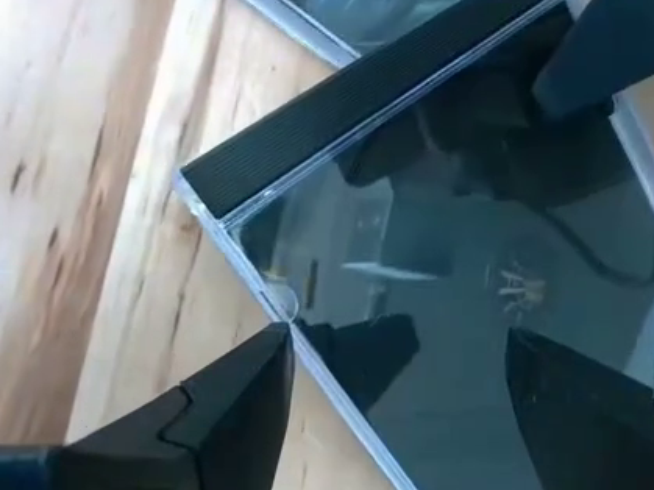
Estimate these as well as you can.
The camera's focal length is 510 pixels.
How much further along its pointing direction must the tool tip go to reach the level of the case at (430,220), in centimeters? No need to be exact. 3 cm
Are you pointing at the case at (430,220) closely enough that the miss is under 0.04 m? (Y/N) Y
